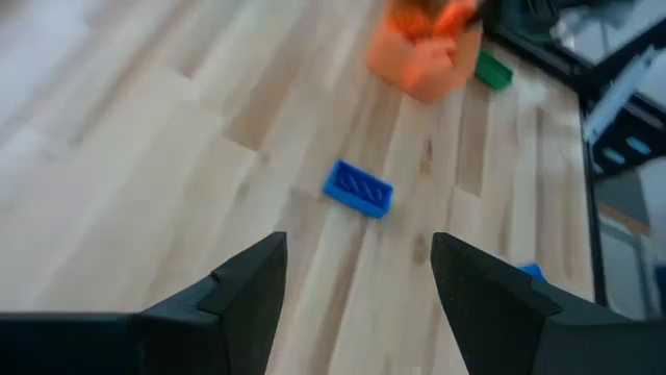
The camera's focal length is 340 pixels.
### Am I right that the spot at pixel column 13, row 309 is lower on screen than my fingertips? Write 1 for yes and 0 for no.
1

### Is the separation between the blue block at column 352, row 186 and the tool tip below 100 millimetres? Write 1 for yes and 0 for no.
0

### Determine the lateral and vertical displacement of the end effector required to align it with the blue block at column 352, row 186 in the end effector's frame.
right: 6 millimetres, down: 56 millimetres

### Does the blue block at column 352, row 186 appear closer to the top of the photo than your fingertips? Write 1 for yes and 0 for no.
1

